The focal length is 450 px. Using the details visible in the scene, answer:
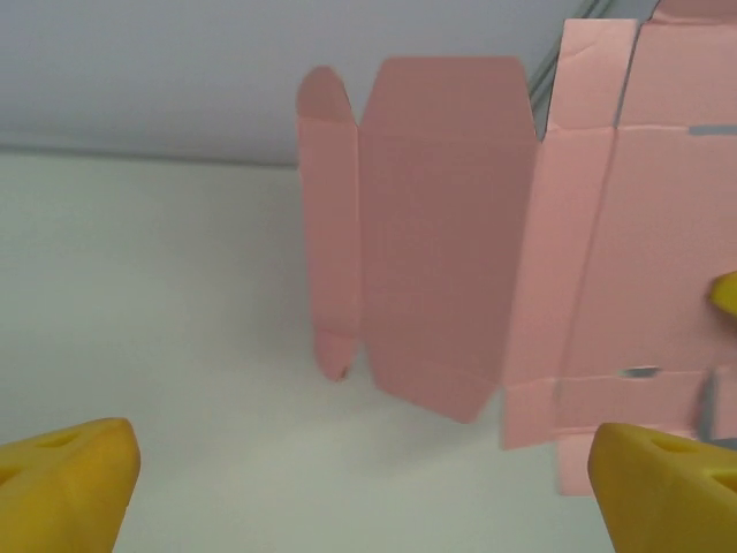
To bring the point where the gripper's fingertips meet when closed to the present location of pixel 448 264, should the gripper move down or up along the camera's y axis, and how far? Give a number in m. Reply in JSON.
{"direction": "up", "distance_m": 0.041}

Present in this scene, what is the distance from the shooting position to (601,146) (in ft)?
0.68

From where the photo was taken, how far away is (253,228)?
1.784 feet

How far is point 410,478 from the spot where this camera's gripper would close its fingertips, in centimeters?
34.5

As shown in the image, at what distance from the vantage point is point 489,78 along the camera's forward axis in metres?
0.20

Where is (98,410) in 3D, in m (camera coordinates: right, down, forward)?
(-0.199, 0.100, 0.334)

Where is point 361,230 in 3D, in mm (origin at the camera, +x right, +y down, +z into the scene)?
(-2, -26, 259)

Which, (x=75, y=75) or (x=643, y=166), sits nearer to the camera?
(x=643, y=166)

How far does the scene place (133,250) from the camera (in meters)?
0.45

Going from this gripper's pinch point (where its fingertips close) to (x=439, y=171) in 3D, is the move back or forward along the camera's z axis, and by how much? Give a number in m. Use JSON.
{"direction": "forward", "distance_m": 0.133}

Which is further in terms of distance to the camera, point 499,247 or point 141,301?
point 141,301

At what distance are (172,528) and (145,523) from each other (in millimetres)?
17

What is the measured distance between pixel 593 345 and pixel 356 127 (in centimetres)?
18.2

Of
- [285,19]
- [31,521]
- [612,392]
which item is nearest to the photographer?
[31,521]

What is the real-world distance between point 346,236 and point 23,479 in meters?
0.21

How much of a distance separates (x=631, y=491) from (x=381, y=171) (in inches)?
7.37

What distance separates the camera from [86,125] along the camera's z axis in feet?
1.72

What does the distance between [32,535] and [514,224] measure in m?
0.21

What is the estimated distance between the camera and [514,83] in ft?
0.66

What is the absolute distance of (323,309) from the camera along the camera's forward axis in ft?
0.97

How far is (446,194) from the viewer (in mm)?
230

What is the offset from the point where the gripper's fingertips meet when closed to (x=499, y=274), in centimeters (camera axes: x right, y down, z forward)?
(6.8, -3.5, 14.3)

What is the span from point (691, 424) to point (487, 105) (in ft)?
0.82

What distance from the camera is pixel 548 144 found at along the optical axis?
0.663ft

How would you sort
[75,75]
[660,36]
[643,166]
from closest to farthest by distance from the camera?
1. [660,36]
2. [643,166]
3. [75,75]

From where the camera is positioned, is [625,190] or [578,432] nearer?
[625,190]

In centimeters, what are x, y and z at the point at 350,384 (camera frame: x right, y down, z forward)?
(-1.4, 10.6, 44.8)
